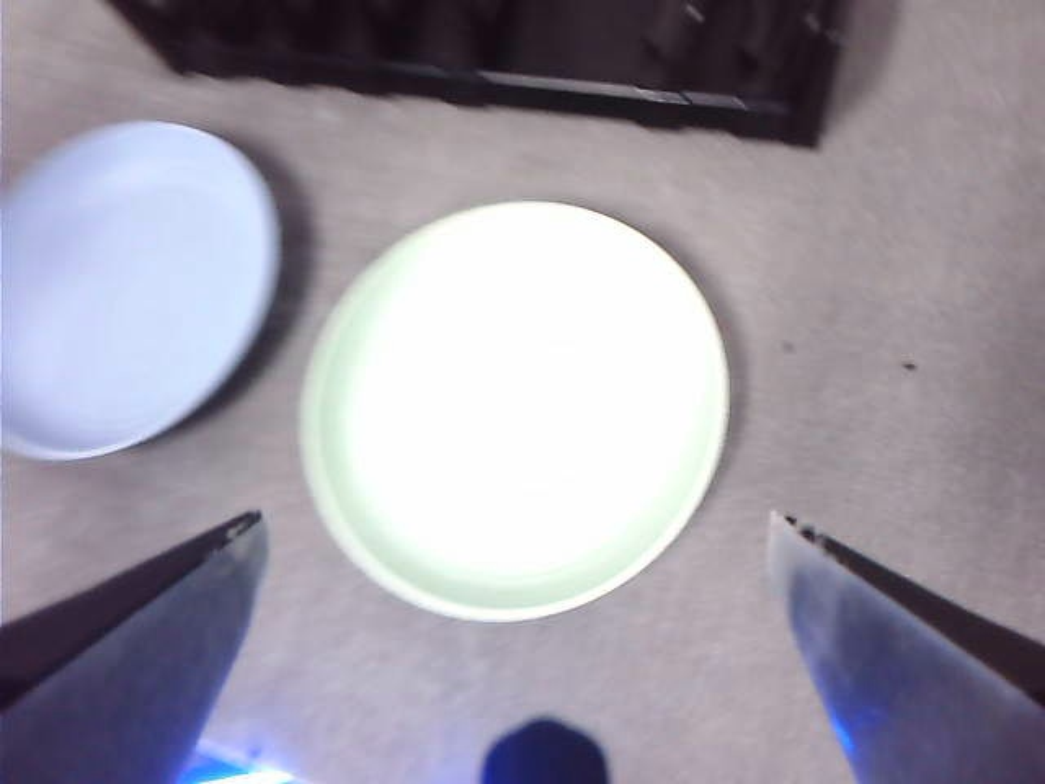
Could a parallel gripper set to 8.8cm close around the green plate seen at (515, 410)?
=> no
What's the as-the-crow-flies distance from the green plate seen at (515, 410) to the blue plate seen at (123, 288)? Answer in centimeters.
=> 24.7cm
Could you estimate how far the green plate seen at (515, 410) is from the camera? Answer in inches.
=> 14.3in
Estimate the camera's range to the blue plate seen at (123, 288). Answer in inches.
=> 16.8in
